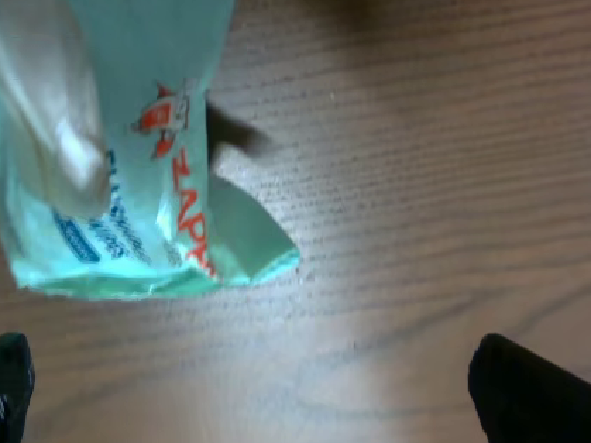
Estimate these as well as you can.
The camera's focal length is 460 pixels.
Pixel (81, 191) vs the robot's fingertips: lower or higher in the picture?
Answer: higher
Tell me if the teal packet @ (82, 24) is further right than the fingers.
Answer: no
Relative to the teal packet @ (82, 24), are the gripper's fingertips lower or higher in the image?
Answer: lower
